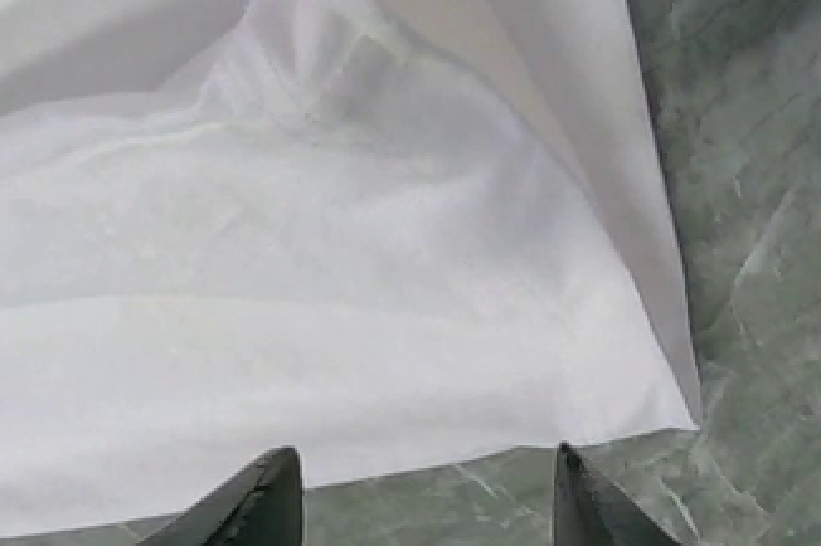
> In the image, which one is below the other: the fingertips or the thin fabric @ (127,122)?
The fingertips
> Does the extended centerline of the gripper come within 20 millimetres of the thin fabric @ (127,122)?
No
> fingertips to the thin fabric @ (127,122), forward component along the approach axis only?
54 millimetres
